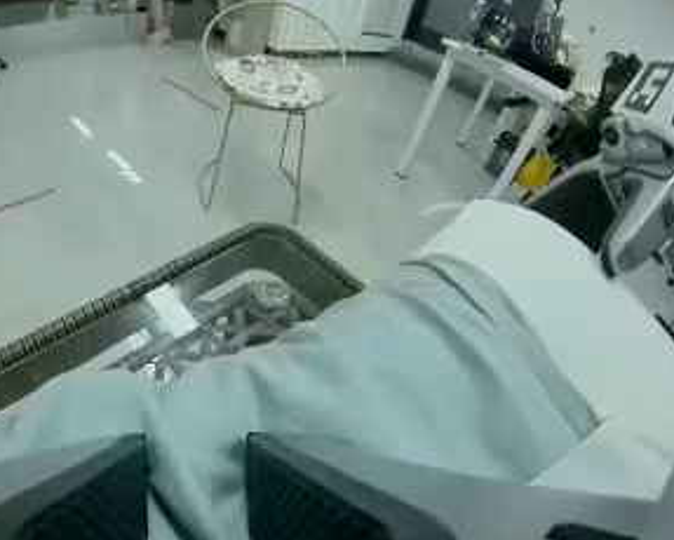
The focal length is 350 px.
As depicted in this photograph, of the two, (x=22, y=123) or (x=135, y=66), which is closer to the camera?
(x=22, y=123)

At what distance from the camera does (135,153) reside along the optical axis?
1431mm

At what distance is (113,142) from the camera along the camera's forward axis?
144.4cm

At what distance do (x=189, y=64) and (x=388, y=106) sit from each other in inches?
68.24

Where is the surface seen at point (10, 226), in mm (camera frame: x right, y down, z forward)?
(-1142, -162, 898)

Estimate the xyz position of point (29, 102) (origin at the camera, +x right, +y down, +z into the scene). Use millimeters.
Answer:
(-1787, -1080, 1475)

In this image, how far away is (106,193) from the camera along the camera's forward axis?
1.193m

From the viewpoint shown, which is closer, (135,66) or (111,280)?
(111,280)

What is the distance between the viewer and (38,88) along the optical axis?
1621 mm

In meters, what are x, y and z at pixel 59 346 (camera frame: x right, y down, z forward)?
(-0.187, 0.057, 0.191)

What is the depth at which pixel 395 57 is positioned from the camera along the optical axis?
484.0 cm

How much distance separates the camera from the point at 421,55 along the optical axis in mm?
4818

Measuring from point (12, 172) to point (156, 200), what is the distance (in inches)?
27.79

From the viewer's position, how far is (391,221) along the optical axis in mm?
1721

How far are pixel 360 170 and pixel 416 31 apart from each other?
4.154 meters

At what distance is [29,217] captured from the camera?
3.156 feet

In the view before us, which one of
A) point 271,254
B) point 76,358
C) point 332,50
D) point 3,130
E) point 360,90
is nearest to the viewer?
point 76,358

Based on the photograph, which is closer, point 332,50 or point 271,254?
point 271,254

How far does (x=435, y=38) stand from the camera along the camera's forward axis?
4.689 m

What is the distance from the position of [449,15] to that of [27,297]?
18.648 ft

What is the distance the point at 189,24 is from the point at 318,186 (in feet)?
9.491

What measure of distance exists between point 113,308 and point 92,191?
1289 mm

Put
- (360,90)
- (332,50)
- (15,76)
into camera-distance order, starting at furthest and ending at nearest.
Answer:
1. (332,50)
2. (360,90)
3. (15,76)
